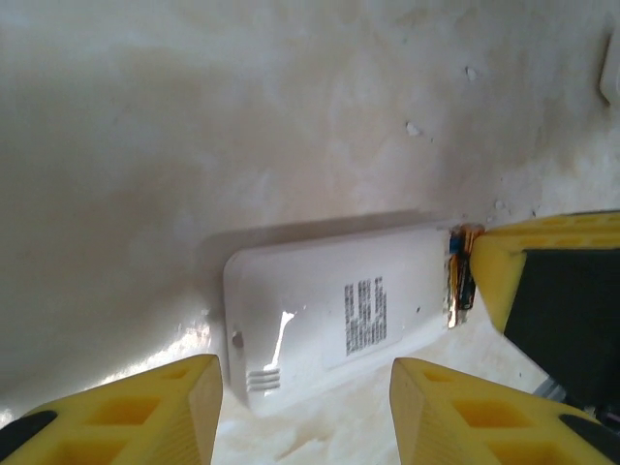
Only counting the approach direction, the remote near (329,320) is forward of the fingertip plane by 0.035 metres.
